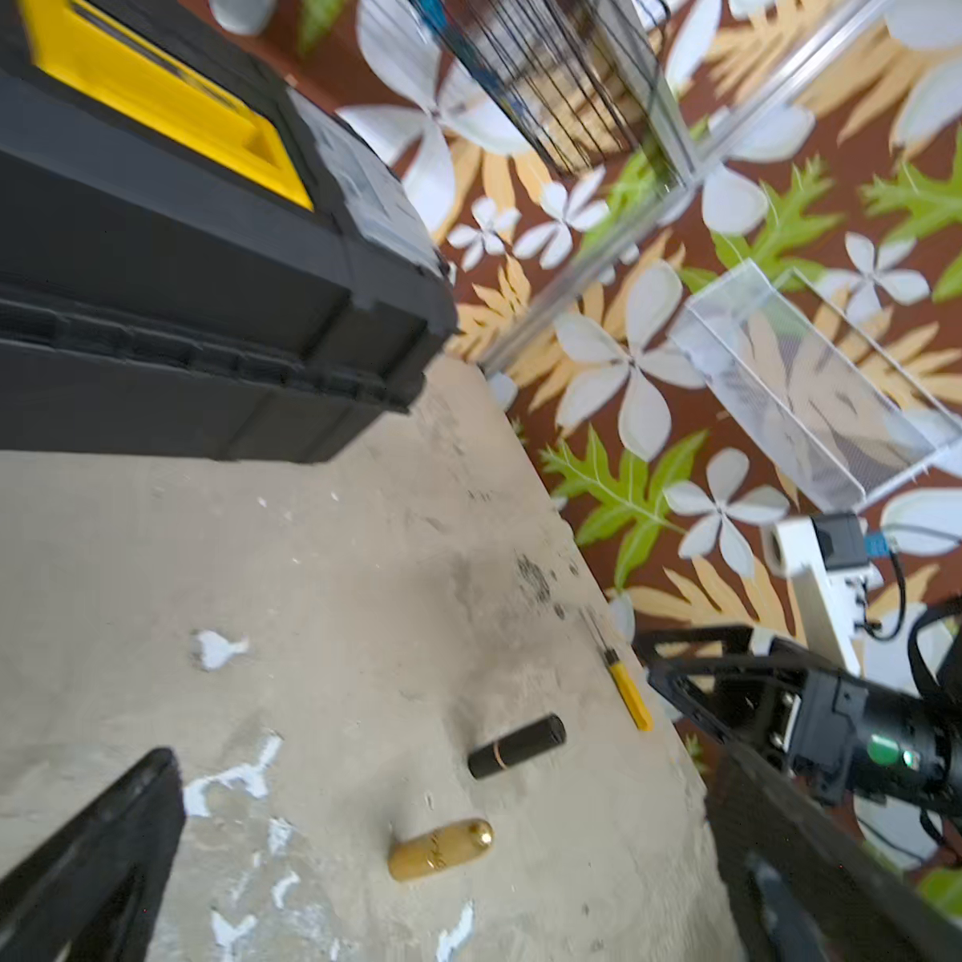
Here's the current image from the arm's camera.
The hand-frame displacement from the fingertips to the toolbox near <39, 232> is 15.3 centimeters to the left, 7.2 centimeters up and 15.3 centimeters forward.
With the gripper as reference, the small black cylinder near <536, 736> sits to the right.
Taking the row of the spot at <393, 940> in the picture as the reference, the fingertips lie above it.
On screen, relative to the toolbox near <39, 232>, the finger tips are lower.
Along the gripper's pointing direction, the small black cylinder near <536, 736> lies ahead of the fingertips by 19.2 centimeters.
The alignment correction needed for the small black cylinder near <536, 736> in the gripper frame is 5.7 centimeters to the right and 23.1 centimeters down.
